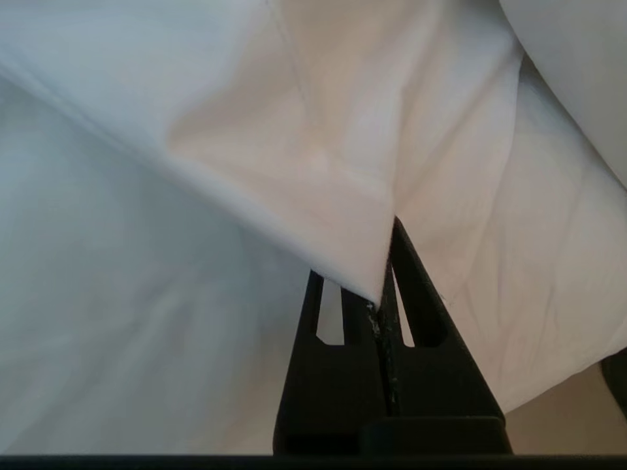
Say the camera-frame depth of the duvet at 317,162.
14.3 centimeters

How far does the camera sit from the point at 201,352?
12.9 centimeters

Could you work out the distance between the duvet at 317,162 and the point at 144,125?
5.5 centimeters

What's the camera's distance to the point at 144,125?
11.7 centimeters

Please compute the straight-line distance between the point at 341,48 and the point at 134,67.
7.4 centimeters

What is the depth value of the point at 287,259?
14.3 centimeters

